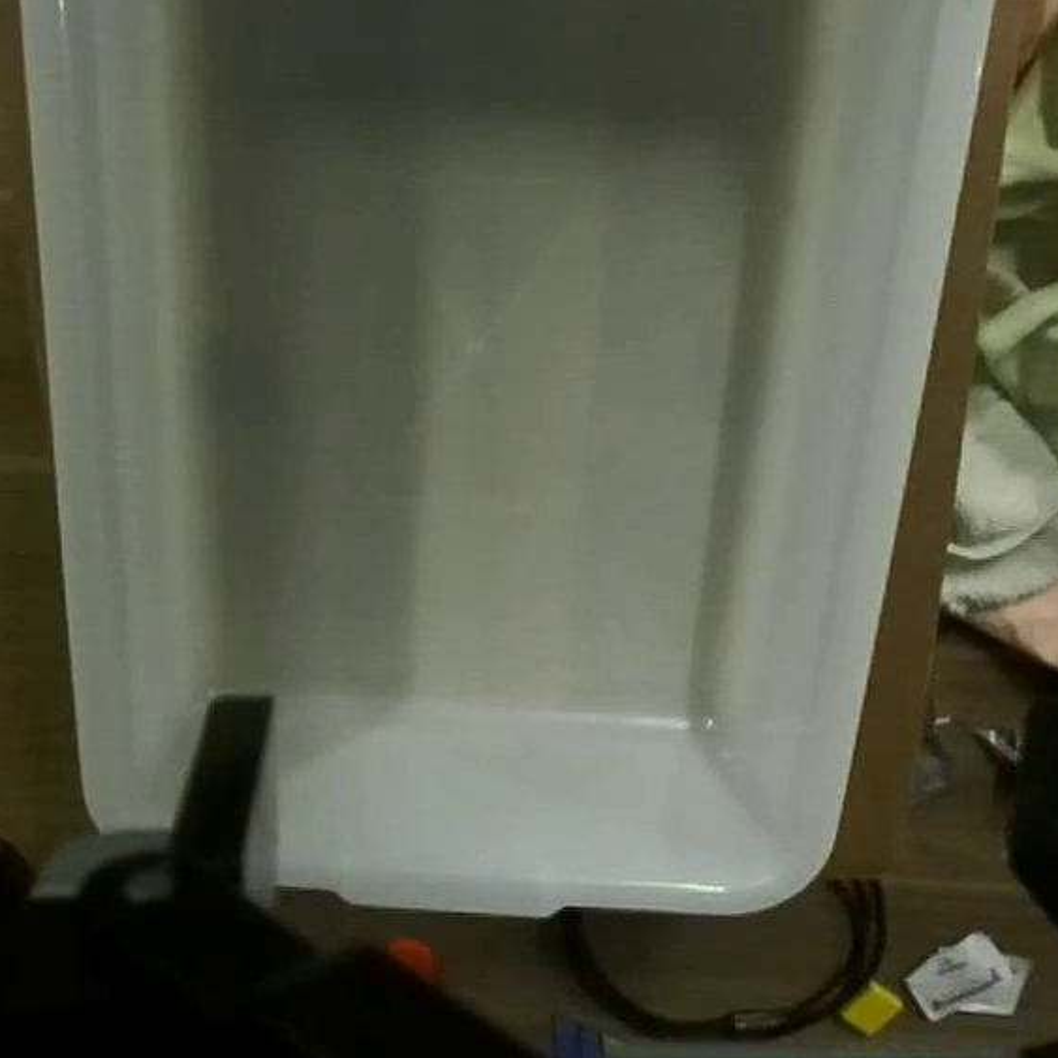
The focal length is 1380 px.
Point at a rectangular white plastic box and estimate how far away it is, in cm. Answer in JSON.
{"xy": [506, 132], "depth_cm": 48.3}
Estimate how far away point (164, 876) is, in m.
0.116
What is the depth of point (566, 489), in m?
0.537
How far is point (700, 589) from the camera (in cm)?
54.6
